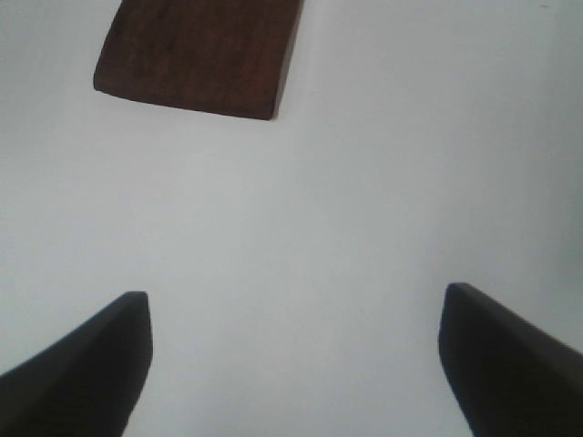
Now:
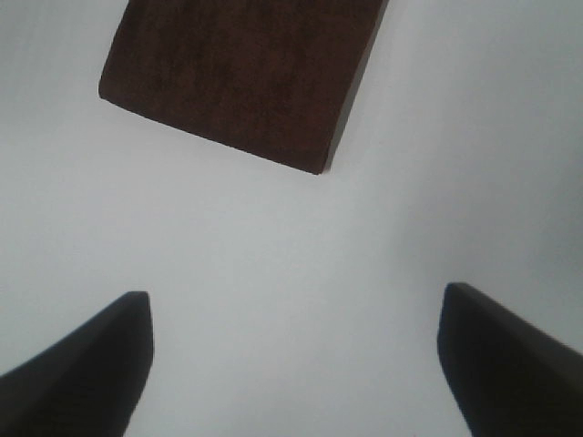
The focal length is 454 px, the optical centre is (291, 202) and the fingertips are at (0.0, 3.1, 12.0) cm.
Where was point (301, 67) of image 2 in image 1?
[248, 44]
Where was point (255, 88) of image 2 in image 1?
[215, 64]
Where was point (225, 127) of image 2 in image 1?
[194, 97]
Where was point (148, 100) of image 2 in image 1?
[133, 86]
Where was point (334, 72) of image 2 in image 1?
[273, 44]
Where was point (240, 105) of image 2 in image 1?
[205, 78]
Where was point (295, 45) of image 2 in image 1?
[243, 30]
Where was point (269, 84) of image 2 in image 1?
[225, 60]
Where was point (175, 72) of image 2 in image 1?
[153, 62]
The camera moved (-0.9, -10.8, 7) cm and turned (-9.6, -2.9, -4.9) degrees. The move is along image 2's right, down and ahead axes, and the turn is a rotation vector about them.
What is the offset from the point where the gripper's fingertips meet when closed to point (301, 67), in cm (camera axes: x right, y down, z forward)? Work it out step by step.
Same point in image 1: (248, 44)
Lens distortion: small
Corrected for the turn = (248, 44) rotated by (9.6, 2.9, 4.9) degrees = (287, -49)
Shift in y = -49 − 67 = -116 px
Pixels from centre = -49 − 202 = -251 px
Depth = (focal length × move down − pixels from centre × move ahead) / shift = (454 × (-10.8) − (-251) × 7) / (-116) = (-4903.2 − (-1757)) / (-116) = -3146.2 / (-116) = 27.1 cm
Right of the camera = (x − centre x) × depth / focal length = (301 − 291) × 27.1 / 454 = 0.6 cm
Down from the camera = (y − centre y) × depth / focal length = (67 − 202) × 27.1 / 454 = -8.1 cm
From the fingertips = (right, down, depth) − fingertips = (0.6, -8.1, 27.1) − (0.0, 3.1, 12.0) = (0.6, -11.2, 15.1) cm
Between the fingers? no
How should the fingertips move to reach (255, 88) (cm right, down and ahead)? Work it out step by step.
Same point in image 1: (215, 64)
Lens distortion: small
Corrected for the turn = (215, 64) rotated by (9.6, 2.9, 4.9) degrees = (250, -29)
Shift in y = -29 − 88 = -117 px
Pixels from centre = -29 − 202 = -231 px
Depth = (focal length × move down − pixels from centre × move ahead) / shift = (454 × (-10.8) − (-231) × 7) / (-117) = (-4903.2 − (-1617)) / (-117) = -3286.2 / (-117) = 28.1 cm
Right of the camera = (x − centre x) × depth / focal length = (255 − 291) × 28.1 / 454 = -2.2 cm
Down from the camera = (y − centre y) × depth / focal length = (88 − 202) × 28.1 / 454 = -7.1 cm
From the fingertips = (right, down, depth) − fingertips = (-2.2, -7.1, 28.1) − (0.0, 3.1, 12.0) = (-2.2, -10.2, 16.1) cm
Between the fingers? no
